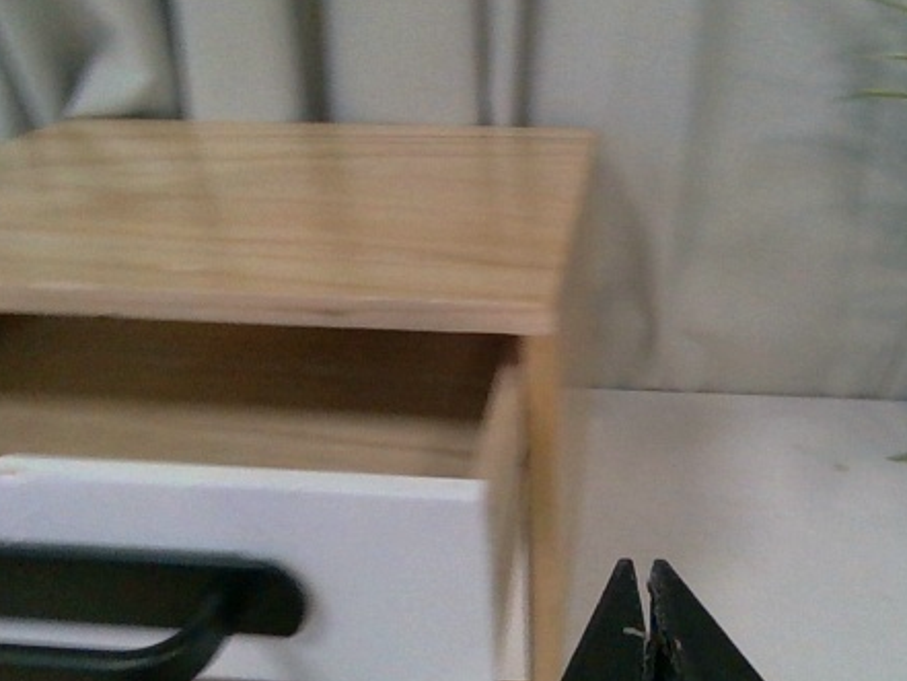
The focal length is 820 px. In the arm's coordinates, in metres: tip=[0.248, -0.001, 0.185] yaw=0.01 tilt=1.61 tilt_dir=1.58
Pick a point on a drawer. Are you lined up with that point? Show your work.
Drawer: pixel (369, 560)
Going straight down, the gripper lands at: (618, 578)
Gap right in the picture ≈ -0.059 m
Gap up in the picture ≈ 0.098 m
Picture right, in the arm's axes = (cos(yaw), sin(yaw)) = (cos(0.01), sin(0.01)) = (1.000, 0.010)
Picture up, in the arm's axes = (-sin(yaw), cos(yaw)) = (-0.010, 1.000)
Move = gap right · picture right + gap up · picture up = -0.059 · (1.000, 0.010) + 0.098 · (-0.010, 1.000) = (-0.060, 0.097) m
Goal = tip + move = (0.248, -0.001) + (-0.060, 0.097) = (0.188, 0.096) m
Distance to move = √((-0.060)² + 0.097²) = 0.114 m
Lined up (within 0.02 m)? 0.114 ≥ 0.02, so no
